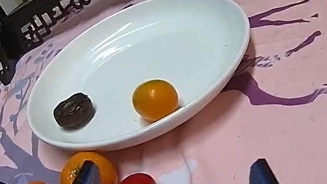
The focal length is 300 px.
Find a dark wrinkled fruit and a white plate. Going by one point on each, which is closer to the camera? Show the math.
Dark wrinkled fruit: at (74, 111), depth ≈ 27.6 cm
White plate: at (206, 14), depth ≈ 35.1 cm
Compare the depths: 27.6 < 35.1
Closer: dark wrinkled fruit
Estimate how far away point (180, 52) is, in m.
0.329
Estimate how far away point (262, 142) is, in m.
0.211
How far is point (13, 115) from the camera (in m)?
0.386
